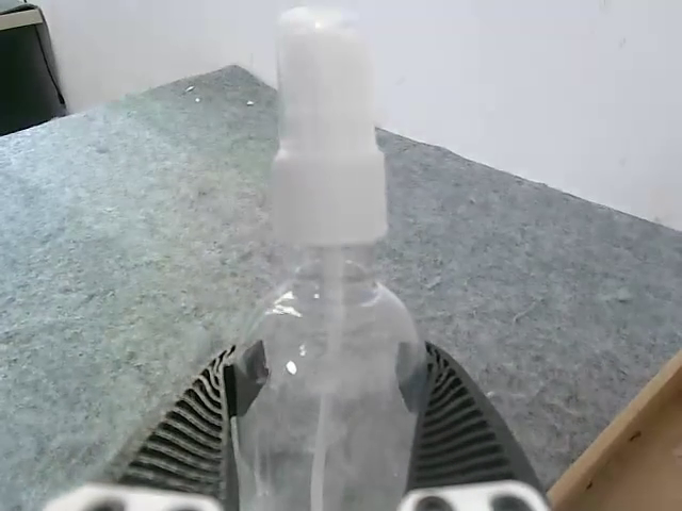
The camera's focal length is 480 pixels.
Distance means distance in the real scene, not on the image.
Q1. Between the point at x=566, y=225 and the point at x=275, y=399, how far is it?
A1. 339 mm.

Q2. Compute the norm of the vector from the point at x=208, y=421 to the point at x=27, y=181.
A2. 411 mm.

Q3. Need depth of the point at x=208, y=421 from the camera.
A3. 94 mm.

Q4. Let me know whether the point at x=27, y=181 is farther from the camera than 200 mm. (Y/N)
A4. Y.

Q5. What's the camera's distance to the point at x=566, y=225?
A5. 386 mm.

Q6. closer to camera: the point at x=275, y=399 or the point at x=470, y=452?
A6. The point at x=470, y=452.

